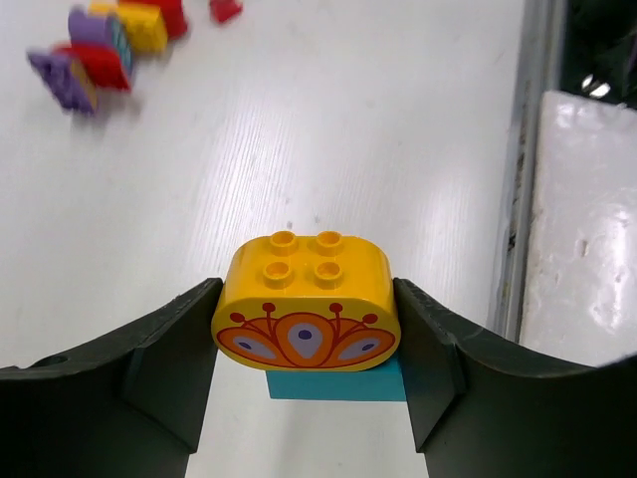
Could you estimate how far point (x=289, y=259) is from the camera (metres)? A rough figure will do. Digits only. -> 0.13
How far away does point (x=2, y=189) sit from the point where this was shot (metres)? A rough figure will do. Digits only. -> 0.36
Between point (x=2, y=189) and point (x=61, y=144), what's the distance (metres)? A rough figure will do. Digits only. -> 0.07
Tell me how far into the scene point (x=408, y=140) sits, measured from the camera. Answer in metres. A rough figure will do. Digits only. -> 0.41
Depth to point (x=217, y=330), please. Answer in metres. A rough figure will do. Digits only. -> 0.13
